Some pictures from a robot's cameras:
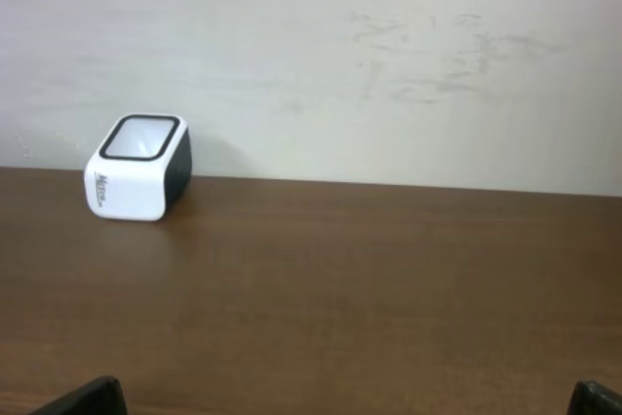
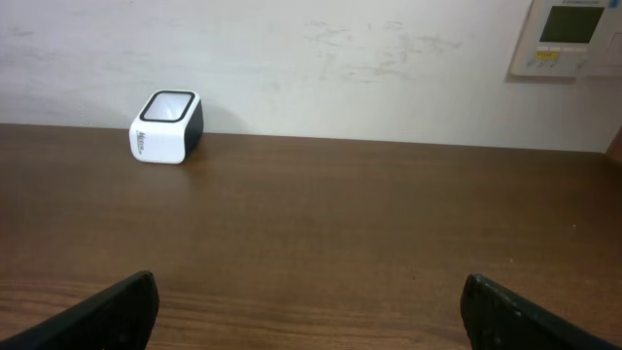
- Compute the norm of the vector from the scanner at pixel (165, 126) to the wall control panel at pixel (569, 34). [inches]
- 26.8 inches.
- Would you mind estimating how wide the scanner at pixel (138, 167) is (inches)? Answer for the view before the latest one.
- 4.6 inches.
